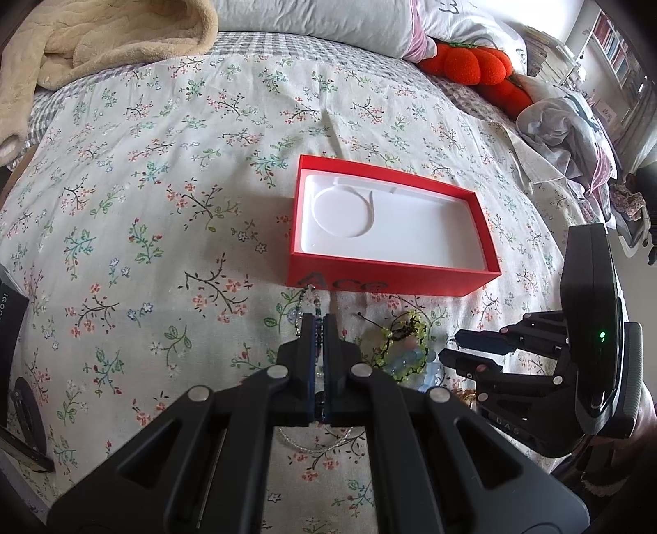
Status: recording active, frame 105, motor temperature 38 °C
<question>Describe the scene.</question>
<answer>A black gripper reaches over a bed covered with a pale, flower-patterned cloth, where an open box and some beaded jewellery lie. Pillows, a tan fuzzy fabric and an orange plush item are at the far end. Another black device with a small green light is on the right.</answer>
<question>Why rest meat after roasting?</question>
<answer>Resting helps the meat keep more of its juices when it is cut.</answer>
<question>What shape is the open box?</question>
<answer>Rectangular</answer>
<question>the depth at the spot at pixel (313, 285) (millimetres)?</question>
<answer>Somewhere near 197 millimetres.</answer>
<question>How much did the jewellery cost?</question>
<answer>I can't tell its price from the photo.</answer>
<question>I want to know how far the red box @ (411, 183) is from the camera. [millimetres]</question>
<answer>Looks like 214 millimetres.</answer>
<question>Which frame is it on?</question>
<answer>Frame 105</answer>
